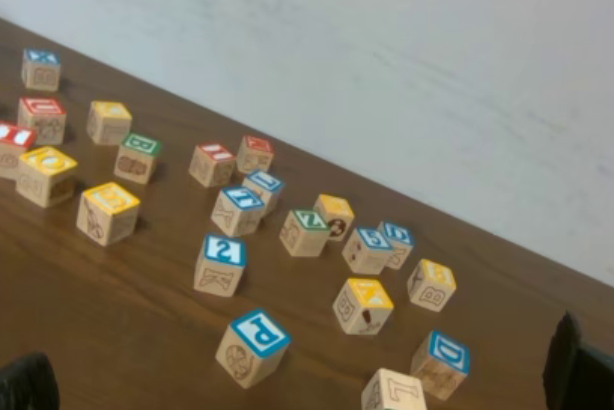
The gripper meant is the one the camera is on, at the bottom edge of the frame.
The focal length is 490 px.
In the gripper's forward direction, the gap from the tips to the cube near (256, 339) measures 162 mm.
Seen from the wrist camera, the cube near (256, 339) is offset from the fingertips by 25 mm to the left.
